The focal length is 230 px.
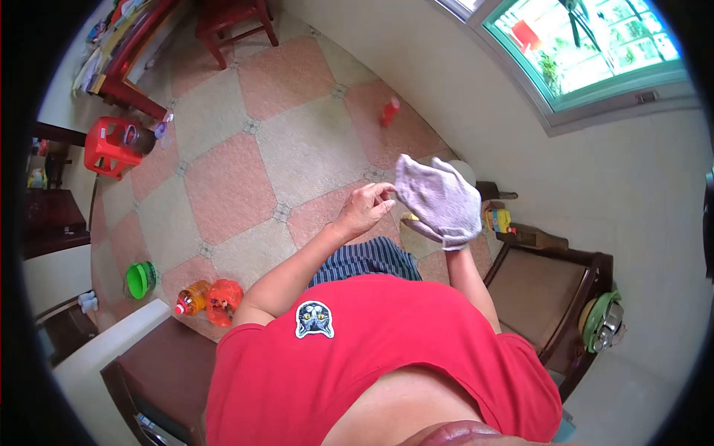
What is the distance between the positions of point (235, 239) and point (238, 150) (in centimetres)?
54.1

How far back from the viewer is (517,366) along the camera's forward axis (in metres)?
0.166

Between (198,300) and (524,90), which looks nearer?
(524,90)

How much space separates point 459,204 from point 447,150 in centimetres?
103.6

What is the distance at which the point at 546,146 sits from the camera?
728 mm

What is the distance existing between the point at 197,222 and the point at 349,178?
1027mm

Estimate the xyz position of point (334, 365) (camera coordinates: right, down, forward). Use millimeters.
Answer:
(-32, 120, 169)

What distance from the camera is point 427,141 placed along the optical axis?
132.3cm

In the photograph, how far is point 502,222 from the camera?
1268 mm

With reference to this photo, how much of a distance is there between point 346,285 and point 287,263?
0.423 ft

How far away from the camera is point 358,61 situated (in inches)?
47.91

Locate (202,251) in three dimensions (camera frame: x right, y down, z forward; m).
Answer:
(-1.100, 0.166, 1.192)

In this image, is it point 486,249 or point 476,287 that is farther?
point 486,249

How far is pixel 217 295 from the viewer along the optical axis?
104.3 centimetres

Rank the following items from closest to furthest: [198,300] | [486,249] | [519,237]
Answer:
[198,300]
[519,237]
[486,249]

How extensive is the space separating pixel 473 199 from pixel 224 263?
1.393 m

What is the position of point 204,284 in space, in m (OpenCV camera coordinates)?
(-1.061, 0.375, 1.135)

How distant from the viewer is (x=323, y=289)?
267mm

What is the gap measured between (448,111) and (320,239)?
108.1 centimetres

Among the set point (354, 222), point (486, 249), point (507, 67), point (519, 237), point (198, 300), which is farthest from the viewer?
point (486, 249)

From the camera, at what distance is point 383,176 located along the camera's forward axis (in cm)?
131.7

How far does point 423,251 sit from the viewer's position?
4.619ft
